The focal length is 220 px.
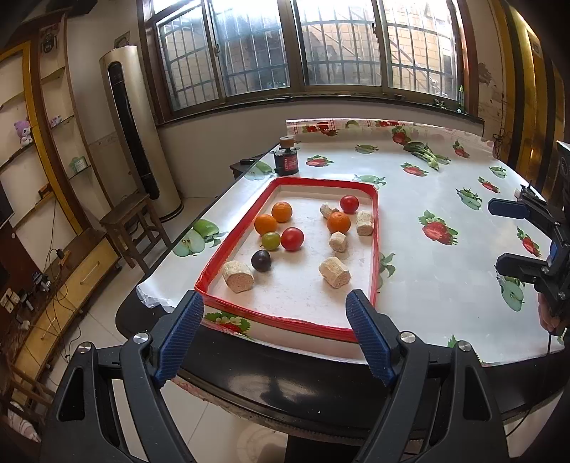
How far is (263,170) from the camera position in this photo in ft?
1.783

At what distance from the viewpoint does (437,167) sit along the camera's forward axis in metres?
0.468

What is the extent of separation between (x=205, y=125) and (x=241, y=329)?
6.067 ft

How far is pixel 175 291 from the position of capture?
0.912 ft

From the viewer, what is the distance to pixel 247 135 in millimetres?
1619

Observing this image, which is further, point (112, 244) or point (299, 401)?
point (112, 244)

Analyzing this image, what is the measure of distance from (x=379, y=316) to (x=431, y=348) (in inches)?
1.17

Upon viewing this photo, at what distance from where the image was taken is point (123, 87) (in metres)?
1.169

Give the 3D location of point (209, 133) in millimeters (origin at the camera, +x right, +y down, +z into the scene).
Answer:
(-550, -865, 1690)

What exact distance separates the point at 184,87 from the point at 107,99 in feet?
2.581

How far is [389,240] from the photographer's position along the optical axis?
0.998ft

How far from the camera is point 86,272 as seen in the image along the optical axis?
3.788ft

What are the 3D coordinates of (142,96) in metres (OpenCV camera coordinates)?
(-1.130, -1.184, 1.365)

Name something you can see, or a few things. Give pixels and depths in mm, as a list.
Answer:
- tray (374,249): 274 mm

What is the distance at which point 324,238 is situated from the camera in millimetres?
327

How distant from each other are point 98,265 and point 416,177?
75.10 inches

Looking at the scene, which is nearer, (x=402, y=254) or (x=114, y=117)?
(x=402, y=254)

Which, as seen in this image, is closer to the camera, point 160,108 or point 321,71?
point 321,71
